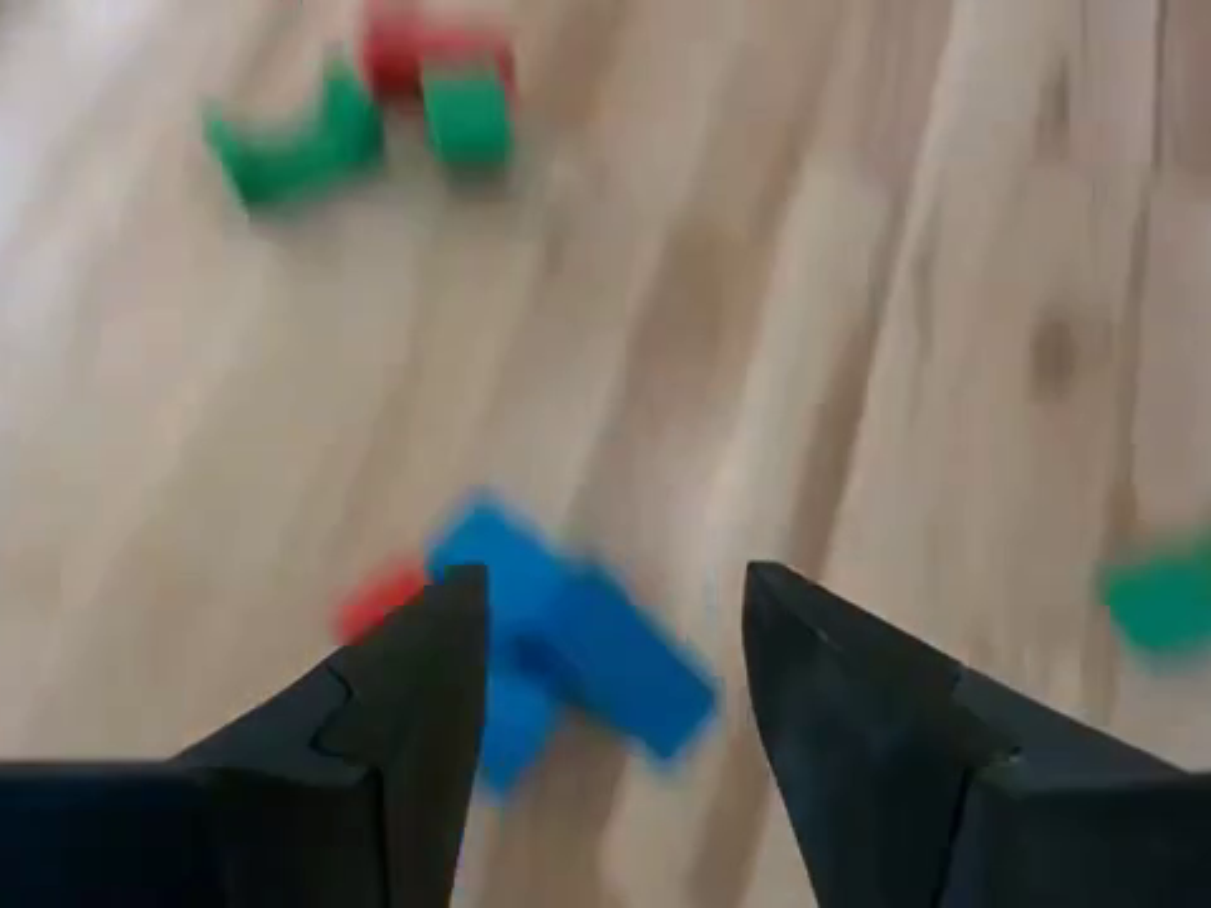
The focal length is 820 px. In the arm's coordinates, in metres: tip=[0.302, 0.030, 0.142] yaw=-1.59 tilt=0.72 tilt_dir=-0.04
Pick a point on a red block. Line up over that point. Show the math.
Red block: pixel (369, 596)
Going straight down, the gripper lands at: (577, 701)
Gap right in the picture ~ -0.064 m
Gap up in the picture ~ 0.030 m
Picture right, in the arm's axes = (cos(yaw), sin(yaw)) = (cos(-1.59), sin(-1.59)) = (-0.019, -1.000)
Picture up, in the arm's axes = (-sin(yaw), cos(yaw)) = (1.000, -0.019)
Move = gap right * picture right + gap up * picture up = -0.064 * (-0.019, -1.000) + 0.030 * (1.000, -0.019) = (0.031, 0.063) m
New position = tip + move = (0.302, 0.030) + (0.031, 0.063) = (0.333, 0.093) m
Length of the move = sqrt(0.031**2 + 0.063**2) = 0.070 m
Lined up already (within 0.02 m)? 0.070 >= 0.02, so no
